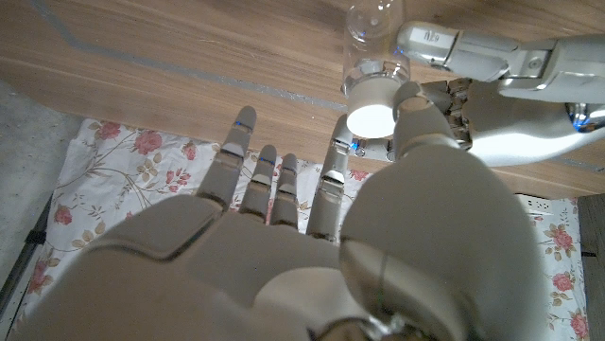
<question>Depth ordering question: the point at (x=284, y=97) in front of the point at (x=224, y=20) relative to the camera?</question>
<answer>no</answer>
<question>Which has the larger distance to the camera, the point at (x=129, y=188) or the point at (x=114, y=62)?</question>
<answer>the point at (x=129, y=188)</answer>
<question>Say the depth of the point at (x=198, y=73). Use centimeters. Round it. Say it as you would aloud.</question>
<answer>thirty-two centimetres</answer>
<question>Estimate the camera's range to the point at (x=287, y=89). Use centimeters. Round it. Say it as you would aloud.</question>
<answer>thirty-four centimetres</answer>
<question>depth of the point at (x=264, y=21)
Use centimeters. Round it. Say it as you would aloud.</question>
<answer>twenty-four centimetres</answer>
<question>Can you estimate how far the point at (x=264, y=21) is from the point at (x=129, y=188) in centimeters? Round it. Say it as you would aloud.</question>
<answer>forty-eight centimetres</answer>
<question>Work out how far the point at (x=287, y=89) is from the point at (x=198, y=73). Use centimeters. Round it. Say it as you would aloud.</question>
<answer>fourteen centimetres</answer>
